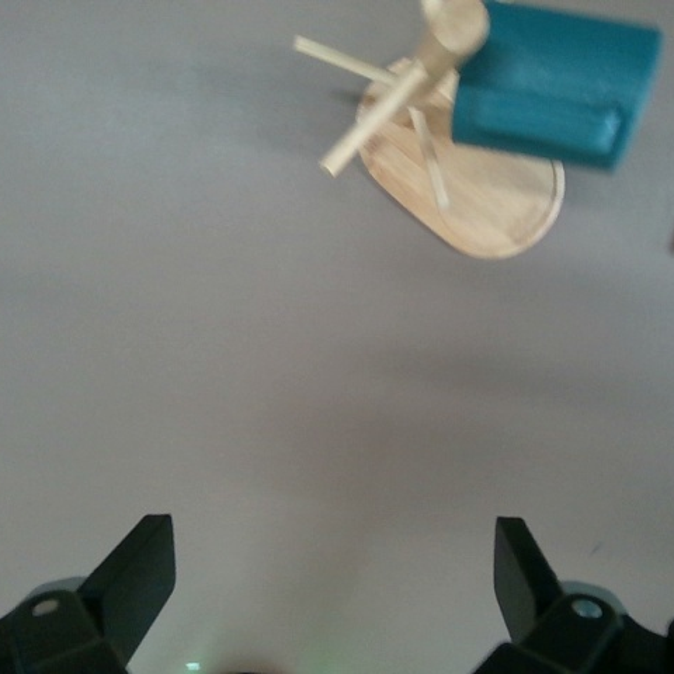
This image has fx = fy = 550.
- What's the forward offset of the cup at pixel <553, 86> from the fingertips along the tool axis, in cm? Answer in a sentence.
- Along where the gripper points, the separation between its tips and the cup at pixel <553, 86> is 11.8 centimetres.
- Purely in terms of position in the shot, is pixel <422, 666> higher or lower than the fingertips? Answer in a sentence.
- In the shot, pixel <422, 666> appears lower than the fingertips.
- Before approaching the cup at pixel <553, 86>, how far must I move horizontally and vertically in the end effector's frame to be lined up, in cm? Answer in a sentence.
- The in-plane displacement from the gripper axis to the cup at pixel <553, 86> amounts to 10.1 centimetres right and 17.9 centimetres up.
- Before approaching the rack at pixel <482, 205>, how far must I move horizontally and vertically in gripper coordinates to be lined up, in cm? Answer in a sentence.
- To line the gripper up with the rack at pixel <482, 205> in its own frame, it should move 12.1 centimetres right and 16.3 centimetres up.
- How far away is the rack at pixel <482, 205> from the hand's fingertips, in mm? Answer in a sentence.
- The gap between the jaw tips and the rack at pixel <482, 205> is about 434 millimetres.
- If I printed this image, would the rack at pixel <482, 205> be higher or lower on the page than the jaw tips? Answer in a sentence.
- The rack at pixel <482, 205> is higher in the image.
